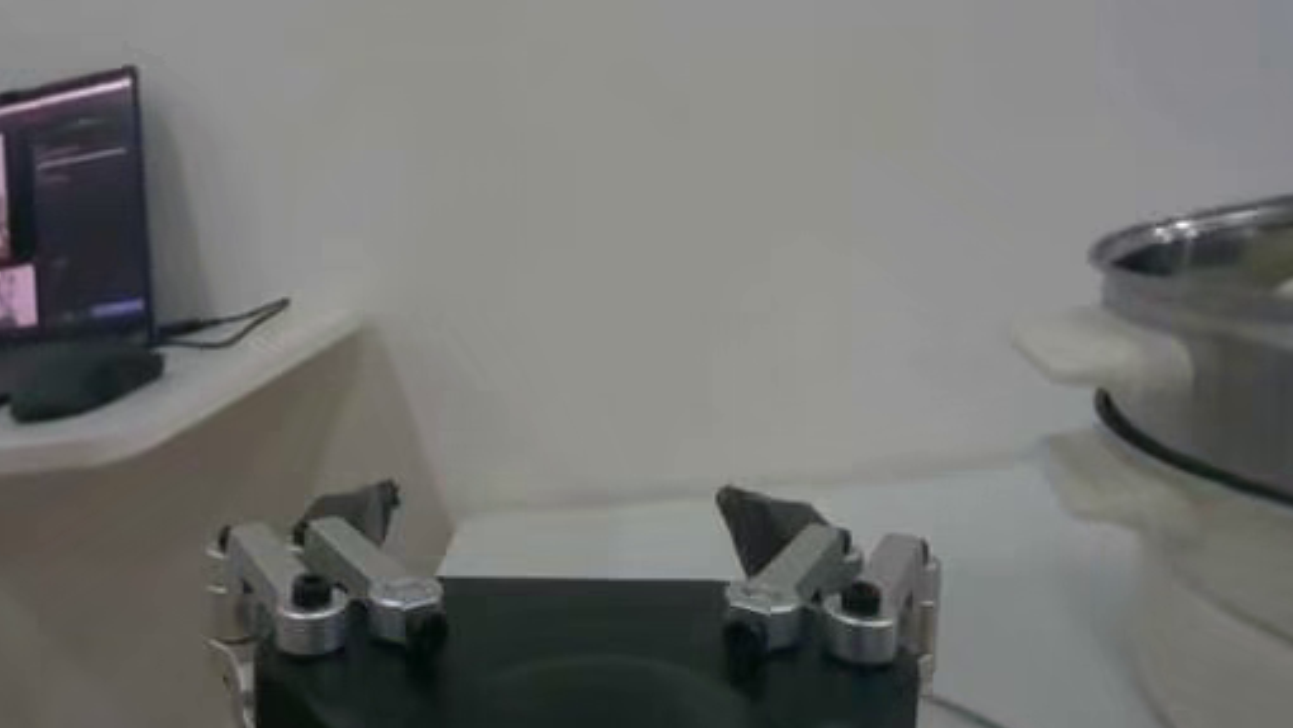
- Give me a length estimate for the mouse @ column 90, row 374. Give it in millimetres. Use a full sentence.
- The longest side of the mouse @ column 90, row 374 is approximately 97 millimetres.
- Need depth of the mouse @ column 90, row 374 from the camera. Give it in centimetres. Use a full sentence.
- The camera sees the mouse @ column 90, row 374 at a depth of 52.1 centimetres.
